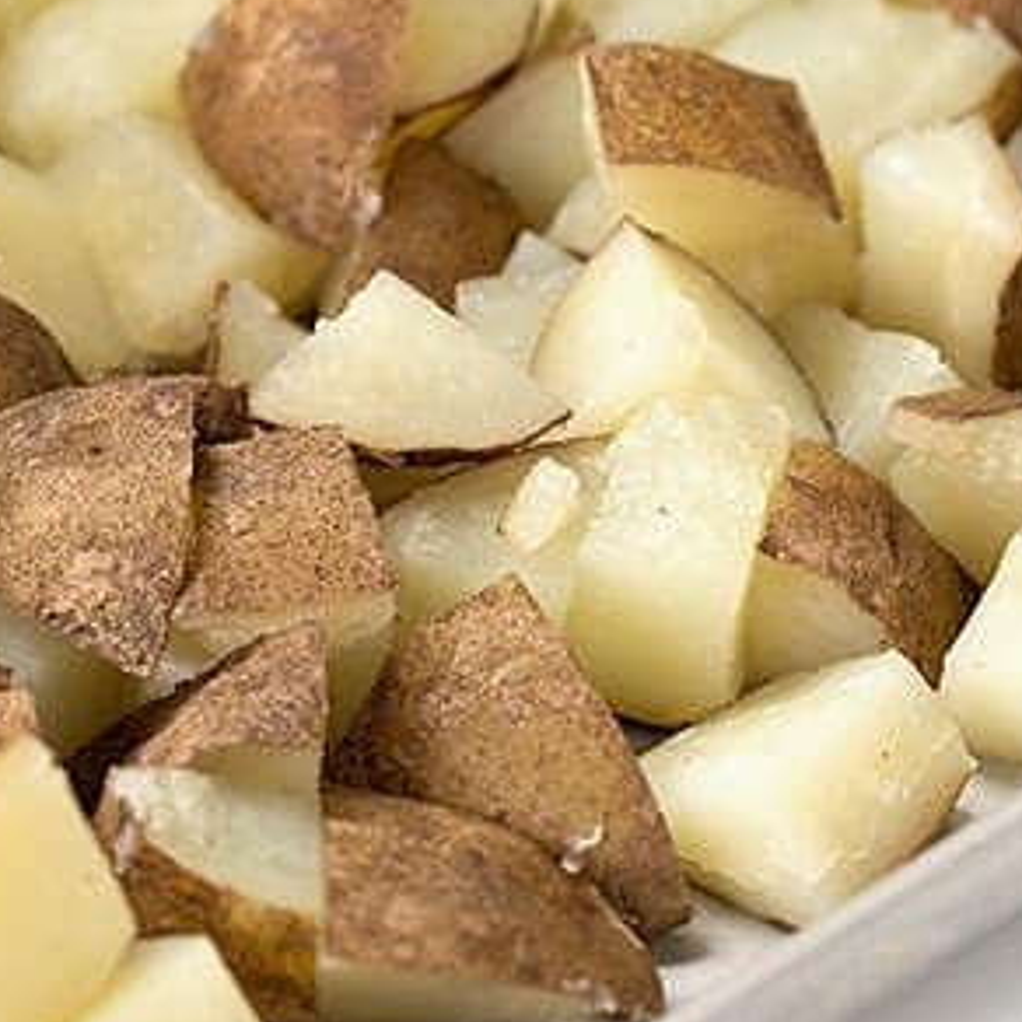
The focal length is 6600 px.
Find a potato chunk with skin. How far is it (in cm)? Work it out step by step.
Location: (516, 750)
Edge pixels: (397, 645), (687, 897)
Span in pixels = sqrt((687 - 397)^2 + (897 - 645)^2) = 384 px
True span ≈ 3.0 cm
Depth = focal length * true span / span in pixels = 6600 * 3.0 / 384 = 51.6 cm
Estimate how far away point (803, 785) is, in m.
0.512
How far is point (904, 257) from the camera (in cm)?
56.7
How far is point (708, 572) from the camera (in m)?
0.527
